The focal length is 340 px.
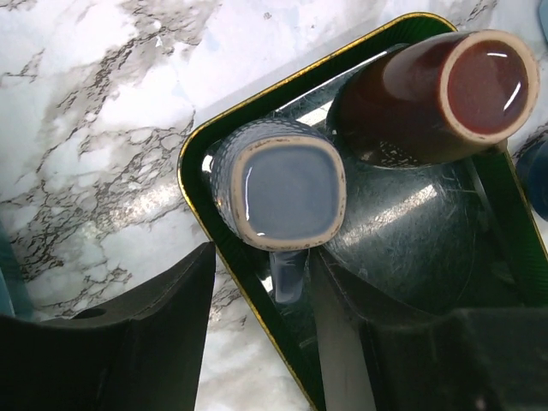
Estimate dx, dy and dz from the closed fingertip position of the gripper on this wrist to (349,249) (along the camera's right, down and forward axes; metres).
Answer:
(0.056, 0.008, 0.076)

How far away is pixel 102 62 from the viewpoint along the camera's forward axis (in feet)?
0.636

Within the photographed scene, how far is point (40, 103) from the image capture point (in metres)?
0.194

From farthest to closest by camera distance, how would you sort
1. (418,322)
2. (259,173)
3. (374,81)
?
(374,81) > (259,173) > (418,322)

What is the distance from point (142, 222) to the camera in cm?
21.0

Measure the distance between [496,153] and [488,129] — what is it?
0.095 m

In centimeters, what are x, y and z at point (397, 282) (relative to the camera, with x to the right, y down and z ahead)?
(8.4, 5.0, 23.2)

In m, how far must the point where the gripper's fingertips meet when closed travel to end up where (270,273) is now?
0.077

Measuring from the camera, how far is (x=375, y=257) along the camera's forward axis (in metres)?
0.228

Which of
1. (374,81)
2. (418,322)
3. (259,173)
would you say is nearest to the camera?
(418,322)

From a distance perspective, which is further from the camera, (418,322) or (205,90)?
(205,90)

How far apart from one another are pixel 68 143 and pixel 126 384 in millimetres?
181

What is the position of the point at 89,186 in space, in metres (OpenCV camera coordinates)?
(-0.114, -0.014, 0.204)

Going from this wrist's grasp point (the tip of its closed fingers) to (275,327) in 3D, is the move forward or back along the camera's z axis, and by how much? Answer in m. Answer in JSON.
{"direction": "forward", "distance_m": 0.067}

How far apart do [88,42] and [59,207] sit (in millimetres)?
99

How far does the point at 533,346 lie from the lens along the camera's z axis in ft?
0.104

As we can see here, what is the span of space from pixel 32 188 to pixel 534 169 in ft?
1.021

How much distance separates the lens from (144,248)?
21.3 centimetres

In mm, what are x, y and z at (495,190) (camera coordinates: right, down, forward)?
(145, -13, 219)

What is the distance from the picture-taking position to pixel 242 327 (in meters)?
0.228

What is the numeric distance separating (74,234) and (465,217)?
25.7cm

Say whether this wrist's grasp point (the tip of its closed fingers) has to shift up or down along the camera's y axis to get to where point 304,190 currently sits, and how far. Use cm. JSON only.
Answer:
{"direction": "up", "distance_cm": 2.6}

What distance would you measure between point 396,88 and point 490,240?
150mm

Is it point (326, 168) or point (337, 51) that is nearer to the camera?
point (326, 168)

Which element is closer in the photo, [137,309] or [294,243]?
[137,309]

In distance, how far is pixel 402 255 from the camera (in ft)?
0.753

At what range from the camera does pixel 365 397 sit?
6.6cm
